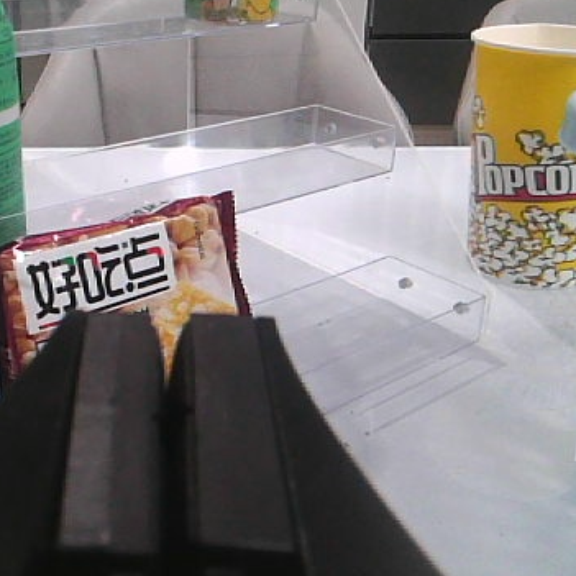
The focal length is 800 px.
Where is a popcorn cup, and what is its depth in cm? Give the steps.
Pixel: (535, 191)
Edge pixels: (562, 286), (567, 26)
Size in the image = sqrt((567 - 562)**2 + (286 - 26)**2) = 260 px
True size ~ 19.4 cm
Depth = focal length * true size / size in the image = 800 * 19.4 / 260 = 59.7 cm
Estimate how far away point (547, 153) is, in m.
0.56
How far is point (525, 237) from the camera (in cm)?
58.4
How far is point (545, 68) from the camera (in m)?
0.54
